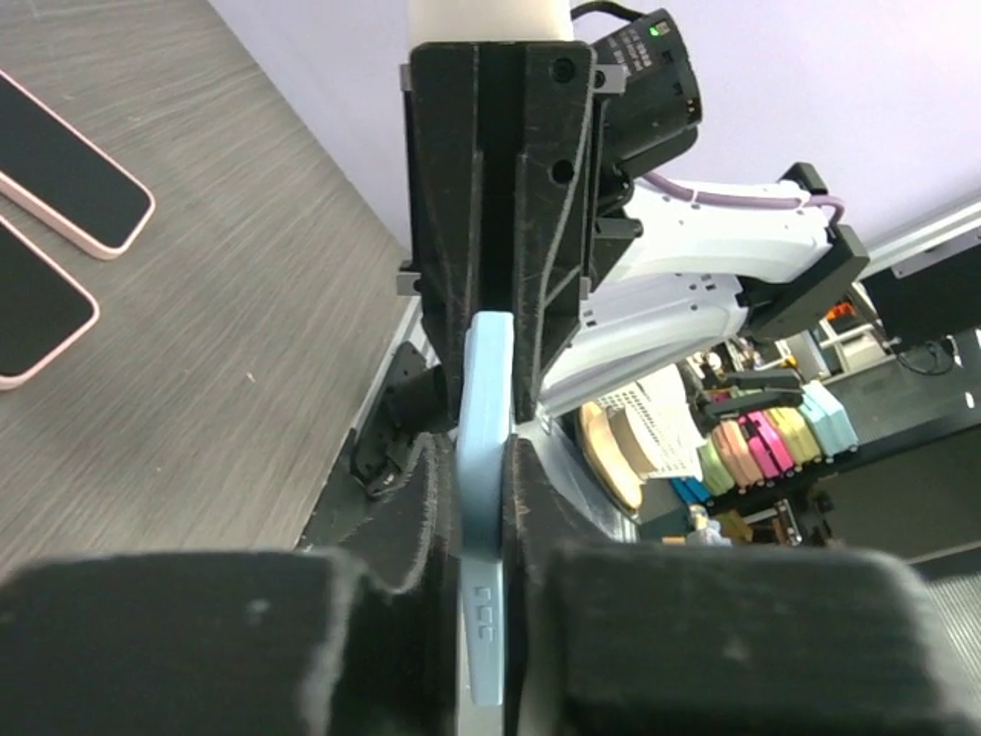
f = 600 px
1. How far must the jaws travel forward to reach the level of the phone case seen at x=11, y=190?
22.3 cm
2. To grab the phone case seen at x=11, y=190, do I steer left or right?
left
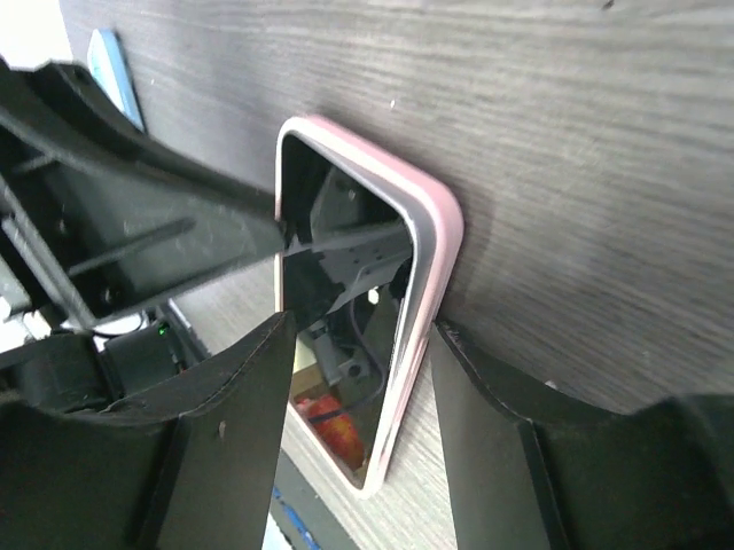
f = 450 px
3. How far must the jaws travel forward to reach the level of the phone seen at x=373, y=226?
2.4 cm
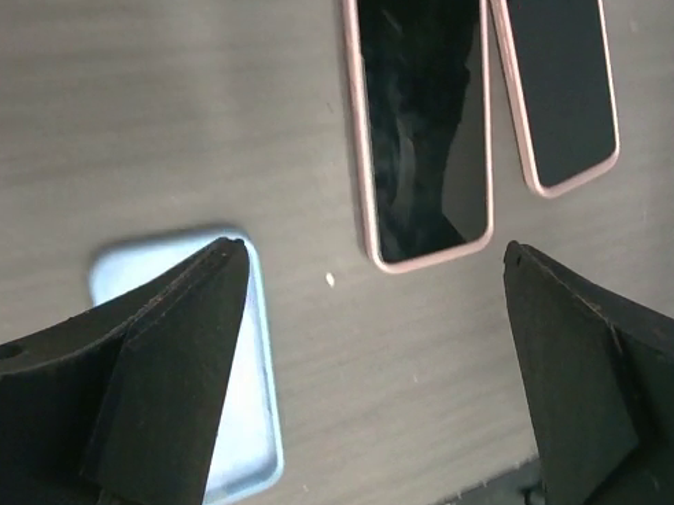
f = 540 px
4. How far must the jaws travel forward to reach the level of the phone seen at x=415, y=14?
16.8 cm
